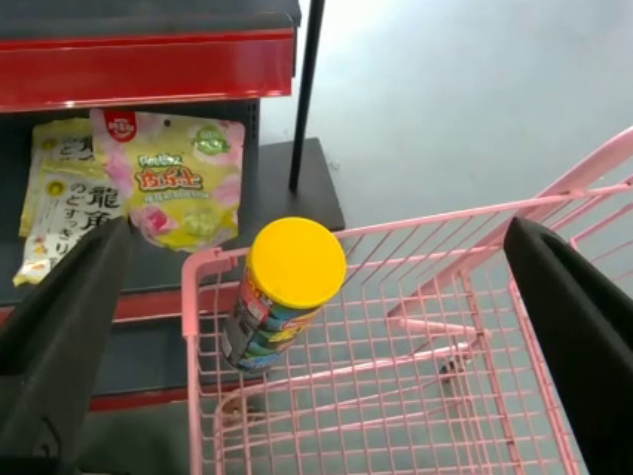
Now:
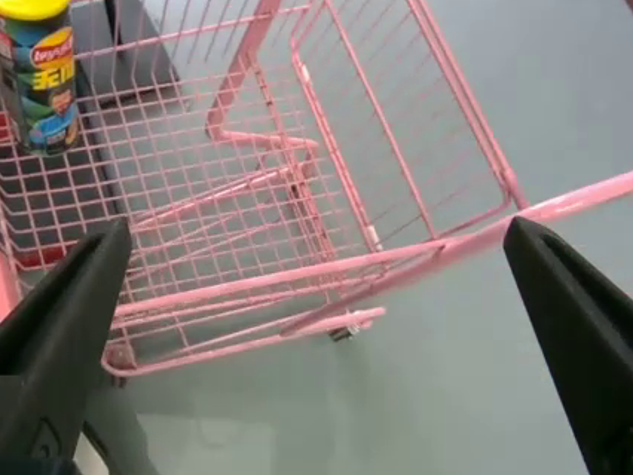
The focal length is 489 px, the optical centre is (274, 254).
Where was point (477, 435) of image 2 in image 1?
out of view
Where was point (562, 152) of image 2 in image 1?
out of view
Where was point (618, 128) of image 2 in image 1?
out of view
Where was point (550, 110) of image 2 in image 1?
out of view
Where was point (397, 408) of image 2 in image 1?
out of view
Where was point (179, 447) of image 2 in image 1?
out of view
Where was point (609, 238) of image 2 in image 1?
out of view
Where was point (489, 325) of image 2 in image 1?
out of view
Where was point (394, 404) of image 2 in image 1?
out of view
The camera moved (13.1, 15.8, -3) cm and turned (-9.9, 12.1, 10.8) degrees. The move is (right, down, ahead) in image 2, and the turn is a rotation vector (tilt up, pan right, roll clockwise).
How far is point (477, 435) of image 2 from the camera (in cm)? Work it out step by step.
In image 1: out of view, so can't triangulate
Estimated depth ~ 117.8 cm
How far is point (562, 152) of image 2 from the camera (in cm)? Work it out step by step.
In image 1: out of view, so can't triangulate
Estimated depth ~ 148.4 cm
